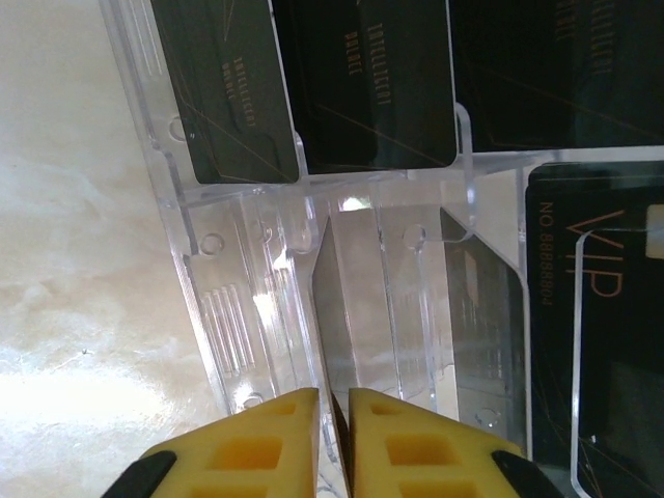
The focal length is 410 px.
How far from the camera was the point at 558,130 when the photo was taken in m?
0.080

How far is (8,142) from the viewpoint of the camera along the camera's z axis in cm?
10.7

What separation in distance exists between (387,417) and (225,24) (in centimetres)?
8.8

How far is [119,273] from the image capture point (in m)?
0.125

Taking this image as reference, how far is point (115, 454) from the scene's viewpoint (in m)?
0.136

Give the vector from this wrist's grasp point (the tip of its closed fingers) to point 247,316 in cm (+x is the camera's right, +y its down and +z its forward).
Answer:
(-3.0, -1.3, 5.0)

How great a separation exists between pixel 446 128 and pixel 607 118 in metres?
0.029

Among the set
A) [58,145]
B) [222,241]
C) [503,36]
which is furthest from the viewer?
[222,241]

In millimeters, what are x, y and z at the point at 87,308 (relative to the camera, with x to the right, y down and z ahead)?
(-75, 17, 123)

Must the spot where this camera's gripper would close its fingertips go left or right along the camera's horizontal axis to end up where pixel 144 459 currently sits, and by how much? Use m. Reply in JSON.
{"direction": "left", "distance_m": 0.030}

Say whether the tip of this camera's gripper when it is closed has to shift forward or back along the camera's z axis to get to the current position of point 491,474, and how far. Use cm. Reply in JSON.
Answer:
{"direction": "back", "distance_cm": 3.5}

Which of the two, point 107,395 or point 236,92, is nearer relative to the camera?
point 236,92

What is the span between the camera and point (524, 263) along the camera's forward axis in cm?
9.4

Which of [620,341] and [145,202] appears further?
[145,202]

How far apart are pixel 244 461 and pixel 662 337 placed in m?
0.086

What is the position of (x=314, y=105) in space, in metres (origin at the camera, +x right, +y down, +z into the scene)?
(-0.004, -0.034, 0.094)

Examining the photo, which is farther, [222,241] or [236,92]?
[222,241]

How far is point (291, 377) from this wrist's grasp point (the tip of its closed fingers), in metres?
0.066

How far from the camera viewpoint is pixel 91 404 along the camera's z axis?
13.0 cm

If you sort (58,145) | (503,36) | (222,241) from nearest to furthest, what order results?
(503,36)
(58,145)
(222,241)

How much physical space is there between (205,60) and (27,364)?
102 mm

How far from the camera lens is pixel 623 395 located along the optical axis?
89 mm

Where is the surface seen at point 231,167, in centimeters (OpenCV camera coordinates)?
(-2.5, -2.2, 10.3)

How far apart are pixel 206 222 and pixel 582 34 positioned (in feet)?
0.353

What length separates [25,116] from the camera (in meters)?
0.107

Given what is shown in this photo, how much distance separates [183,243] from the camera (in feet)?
0.426

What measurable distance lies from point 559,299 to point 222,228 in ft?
0.323
